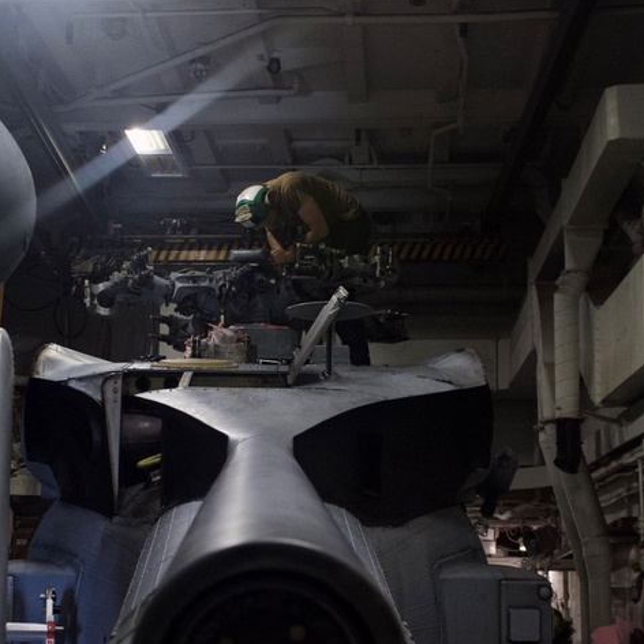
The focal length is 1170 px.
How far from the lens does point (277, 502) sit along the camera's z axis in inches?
79.7

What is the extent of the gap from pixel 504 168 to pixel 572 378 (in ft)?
9.54

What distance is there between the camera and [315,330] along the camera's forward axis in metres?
4.57

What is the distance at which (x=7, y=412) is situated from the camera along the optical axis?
3809 millimetres

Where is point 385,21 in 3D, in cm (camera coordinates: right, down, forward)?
(61, -289, 1122)

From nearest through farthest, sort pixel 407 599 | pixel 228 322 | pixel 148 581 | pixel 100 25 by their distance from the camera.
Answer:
pixel 148 581
pixel 407 599
pixel 228 322
pixel 100 25

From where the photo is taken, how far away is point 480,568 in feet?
13.6

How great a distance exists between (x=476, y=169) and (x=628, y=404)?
3954 millimetres

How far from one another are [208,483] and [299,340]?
1.56m

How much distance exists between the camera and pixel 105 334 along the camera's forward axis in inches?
655

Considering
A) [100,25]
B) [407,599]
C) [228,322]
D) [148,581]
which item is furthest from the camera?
[100,25]

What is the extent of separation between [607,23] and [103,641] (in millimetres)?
9568

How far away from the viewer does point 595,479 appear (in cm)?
1494

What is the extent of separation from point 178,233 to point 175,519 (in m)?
10.6

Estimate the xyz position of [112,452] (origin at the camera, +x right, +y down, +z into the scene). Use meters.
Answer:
(-0.78, 0.48, 4.32)

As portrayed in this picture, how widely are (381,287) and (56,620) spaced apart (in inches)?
100

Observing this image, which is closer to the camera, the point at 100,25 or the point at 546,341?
the point at 100,25

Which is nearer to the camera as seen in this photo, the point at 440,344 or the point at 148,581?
the point at 148,581

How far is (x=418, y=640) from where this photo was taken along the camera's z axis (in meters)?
4.04

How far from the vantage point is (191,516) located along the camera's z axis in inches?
151

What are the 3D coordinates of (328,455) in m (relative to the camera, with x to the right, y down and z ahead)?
(0.02, 0.47, 4.15)

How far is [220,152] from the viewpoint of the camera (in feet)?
49.3

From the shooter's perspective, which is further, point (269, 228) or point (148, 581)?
point (269, 228)
